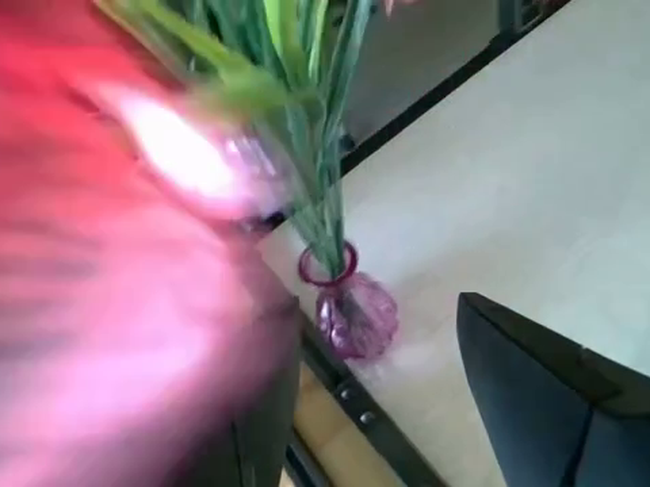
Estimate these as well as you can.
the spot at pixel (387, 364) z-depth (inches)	12.9
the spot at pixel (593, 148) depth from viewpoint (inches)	14.9
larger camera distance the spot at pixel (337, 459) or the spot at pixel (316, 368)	spot at pixel (316, 368)
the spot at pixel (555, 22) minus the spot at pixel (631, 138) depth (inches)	4.4
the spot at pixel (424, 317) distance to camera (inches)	13.4
